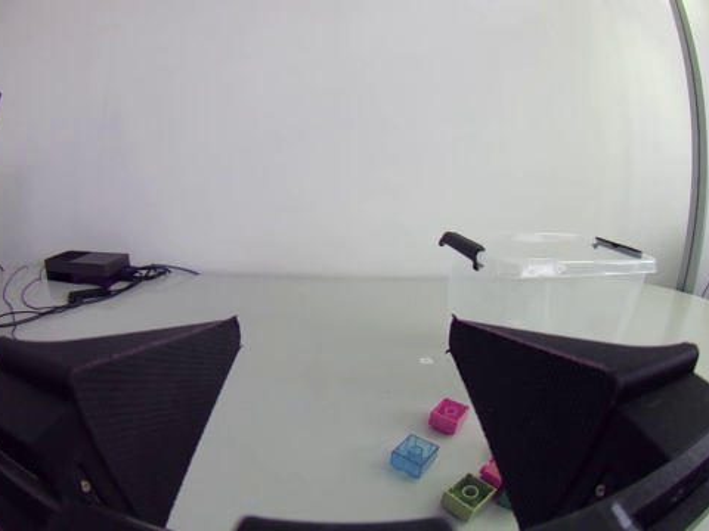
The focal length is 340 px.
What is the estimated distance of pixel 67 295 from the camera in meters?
0.55

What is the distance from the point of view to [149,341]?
0.06 meters

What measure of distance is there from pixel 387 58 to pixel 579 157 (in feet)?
2.02

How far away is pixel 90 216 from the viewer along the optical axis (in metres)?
0.72

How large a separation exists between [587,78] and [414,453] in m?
1.07

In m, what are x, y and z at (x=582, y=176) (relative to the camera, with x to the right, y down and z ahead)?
(0.674, -0.247, 0.794)

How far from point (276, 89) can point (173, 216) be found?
15.89 inches

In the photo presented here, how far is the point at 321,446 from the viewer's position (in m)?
0.29

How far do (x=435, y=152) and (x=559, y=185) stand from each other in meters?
0.39

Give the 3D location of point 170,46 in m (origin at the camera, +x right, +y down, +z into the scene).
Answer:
(-0.470, -0.554, 0.625)

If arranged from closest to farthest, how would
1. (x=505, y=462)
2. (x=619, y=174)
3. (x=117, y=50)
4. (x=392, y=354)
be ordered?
(x=505, y=462) → (x=392, y=354) → (x=117, y=50) → (x=619, y=174)

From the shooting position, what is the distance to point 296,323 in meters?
0.56

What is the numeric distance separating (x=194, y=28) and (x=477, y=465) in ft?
3.31

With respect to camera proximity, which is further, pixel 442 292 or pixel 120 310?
pixel 442 292

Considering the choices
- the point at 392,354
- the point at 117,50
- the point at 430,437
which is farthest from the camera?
the point at 117,50

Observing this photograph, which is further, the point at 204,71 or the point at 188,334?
the point at 204,71

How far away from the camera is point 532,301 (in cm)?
30.9

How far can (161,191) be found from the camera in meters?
0.73

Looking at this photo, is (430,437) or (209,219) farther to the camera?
(209,219)

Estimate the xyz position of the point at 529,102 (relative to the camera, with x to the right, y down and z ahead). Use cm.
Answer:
(47.3, -42.4, 72.8)

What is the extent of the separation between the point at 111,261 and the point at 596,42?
1528 millimetres

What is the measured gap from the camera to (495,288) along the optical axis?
309 millimetres

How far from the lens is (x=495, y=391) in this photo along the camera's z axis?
76 millimetres
